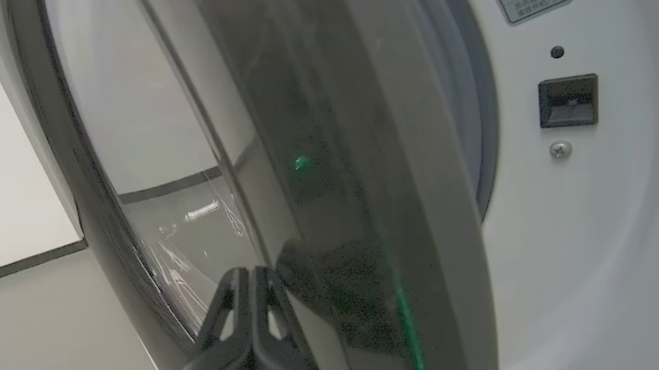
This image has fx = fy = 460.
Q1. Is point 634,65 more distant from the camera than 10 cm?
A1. yes

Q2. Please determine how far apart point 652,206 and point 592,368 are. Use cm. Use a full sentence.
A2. The distance of point 652,206 from point 592,368 is about 9.1 cm.

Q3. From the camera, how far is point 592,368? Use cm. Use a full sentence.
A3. Point 592,368 sits 25.0 cm from the camera.

